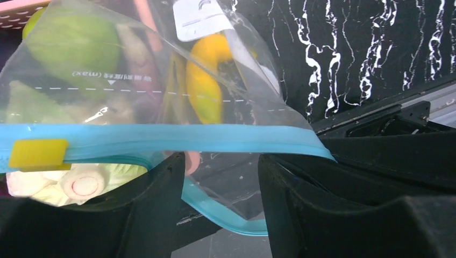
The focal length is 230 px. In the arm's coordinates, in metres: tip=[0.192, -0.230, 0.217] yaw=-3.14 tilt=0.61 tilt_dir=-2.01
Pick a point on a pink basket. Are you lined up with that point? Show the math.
Pink basket: at (16, 14)
Where the gripper would land if it went straight down: (181, 99)
Offset right in the picture ≈ -0.145 m
Offset up in the picture ≈ 0.094 m
Picture right, in the arm's axes = (cos(yaw), sin(yaw)) = (cos(-3.14), sin(-3.14)) = (-1.000, -0.002)
Picture up, in the arm's axes = (-sin(yaw), cos(yaw)) = (0.002, -1.000)
Move = offset right · picture right + offset up · picture up = -0.145 · (-1.000, -0.002) + 0.094 · (0.002, -1.000) = (0.145, -0.094) m
New position = tip + move = (0.192, -0.230) + (0.145, -0.094) = (0.337, -0.324) m
Length of the move = √(0.145² + (-0.094)²) = 0.173 m
Lined up (within 0.02 m)? 0.173 ≥ 0.02, so no
